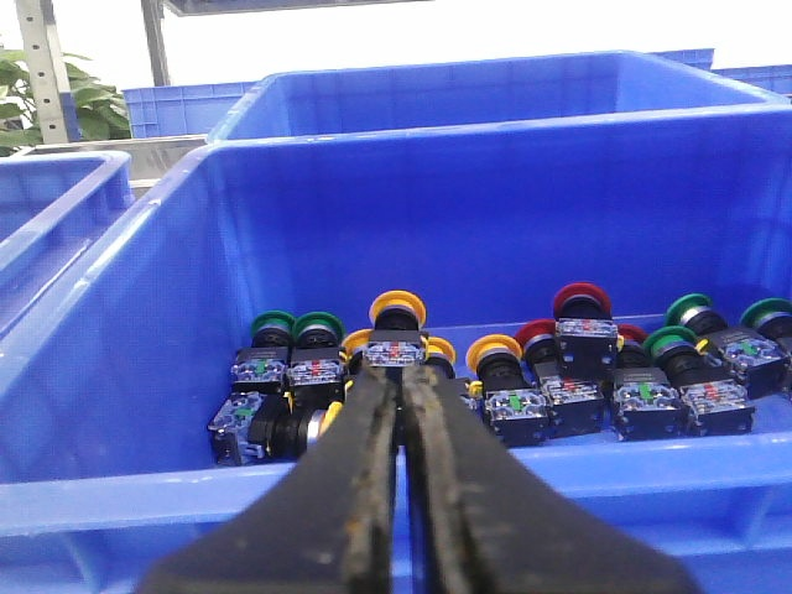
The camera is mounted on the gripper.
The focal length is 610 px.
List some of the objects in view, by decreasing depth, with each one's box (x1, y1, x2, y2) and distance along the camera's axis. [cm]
1. blue plastic bin: [123, 82, 255, 139], 136.6 cm
2. blue plastic bin: [208, 52, 782, 142], 68.2 cm
3. blue plastic bin: [0, 152, 134, 337], 32.4 cm
4. blue plastic bin: [0, 104, 792, 594], 24.8 cm

